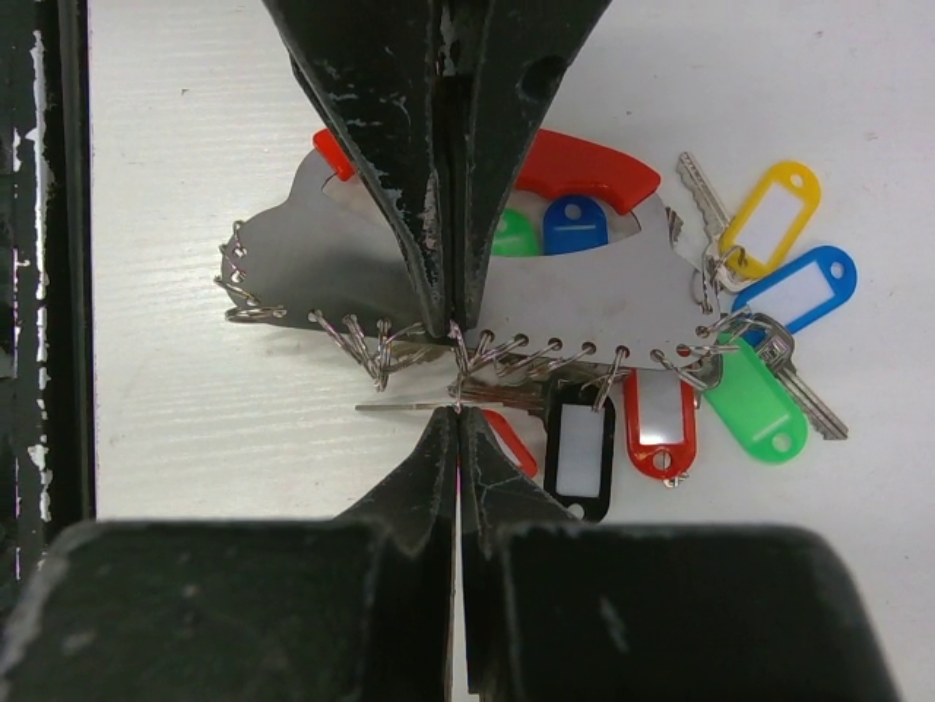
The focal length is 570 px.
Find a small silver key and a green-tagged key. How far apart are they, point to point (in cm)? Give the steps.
Small silver key: pixel (777, 347), depth ≈ 19.5 cm
Green-tagged key: pixel (754, 405), depth ≈ 19.1 cm
Difference in the image plane ≈ 2.2 cm
Depth difference = 19.5 - 19.1 = 0.4 cm
Distance = √(difference in the image plane² + depth difference²) = √(2.2² + 0.4²) = 2.2 cm
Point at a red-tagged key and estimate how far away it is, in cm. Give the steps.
Position in the image: (661, 401)
Opposite edges: (627, 426), (694, 423)
Span in the image = √((694 - 627)² + (426 - 423)²) = 67 px
Physical span ≈ 2.3 cm
Distance = focal length × physical span / span in the image = 570 × 2.3 / 67 = 19.6 cm
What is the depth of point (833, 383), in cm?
19.6
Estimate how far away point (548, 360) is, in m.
0.165
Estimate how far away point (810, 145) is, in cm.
20.6
